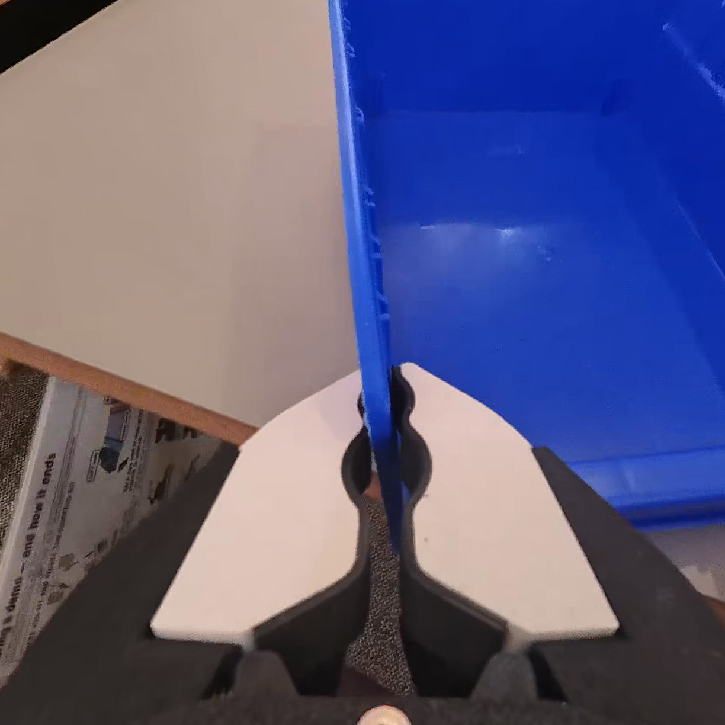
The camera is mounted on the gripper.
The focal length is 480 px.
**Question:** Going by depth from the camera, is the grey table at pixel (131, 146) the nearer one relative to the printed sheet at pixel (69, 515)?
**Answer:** Yes

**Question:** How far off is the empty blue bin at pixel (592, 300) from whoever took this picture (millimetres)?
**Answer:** 235 mm

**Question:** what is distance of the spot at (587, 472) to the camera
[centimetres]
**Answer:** 12.9 cm

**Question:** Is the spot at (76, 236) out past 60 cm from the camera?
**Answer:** No

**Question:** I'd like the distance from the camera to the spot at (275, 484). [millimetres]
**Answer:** 86 mm

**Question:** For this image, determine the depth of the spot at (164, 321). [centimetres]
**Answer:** 23.4 cm

